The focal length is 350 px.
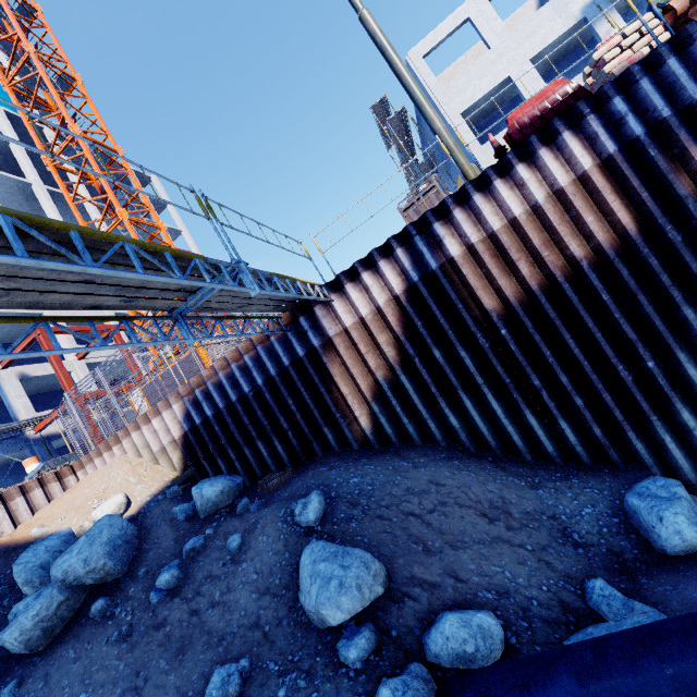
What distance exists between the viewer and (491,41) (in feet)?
61.2

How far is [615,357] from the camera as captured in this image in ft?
23.6

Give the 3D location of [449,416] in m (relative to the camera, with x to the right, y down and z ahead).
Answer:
(2.39, 1.61, 8.27)

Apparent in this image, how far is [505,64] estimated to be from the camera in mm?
18547

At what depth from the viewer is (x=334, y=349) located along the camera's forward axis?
29.7ft

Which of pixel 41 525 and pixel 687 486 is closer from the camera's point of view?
pixel 687 486

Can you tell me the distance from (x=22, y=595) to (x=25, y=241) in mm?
9746

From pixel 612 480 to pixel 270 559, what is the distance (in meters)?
6.89

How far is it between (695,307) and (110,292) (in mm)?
10077

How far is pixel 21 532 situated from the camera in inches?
394

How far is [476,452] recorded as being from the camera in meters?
8.15

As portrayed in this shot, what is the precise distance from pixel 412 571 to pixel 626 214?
7.87 metres

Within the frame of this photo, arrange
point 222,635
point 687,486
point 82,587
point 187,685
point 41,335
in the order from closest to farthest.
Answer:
point 187,685
point 222,635
point 687,486
point 82,587
point 41,335

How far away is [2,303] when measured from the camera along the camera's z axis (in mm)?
3447

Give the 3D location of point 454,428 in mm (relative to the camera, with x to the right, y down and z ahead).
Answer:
(2521, 1900, 8273)

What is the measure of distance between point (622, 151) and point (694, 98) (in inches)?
51.5

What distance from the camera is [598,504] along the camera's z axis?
6.59m

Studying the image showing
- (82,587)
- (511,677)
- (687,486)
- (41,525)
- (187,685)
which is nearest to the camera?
(511,677)

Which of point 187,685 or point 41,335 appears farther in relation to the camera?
point 41,335

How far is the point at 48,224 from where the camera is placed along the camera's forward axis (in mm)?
2783

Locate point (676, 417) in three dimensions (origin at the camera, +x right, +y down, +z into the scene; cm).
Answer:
(664, 140, 705)

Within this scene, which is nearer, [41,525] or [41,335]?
[41,525]

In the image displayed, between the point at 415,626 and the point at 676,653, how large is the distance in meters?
2.89
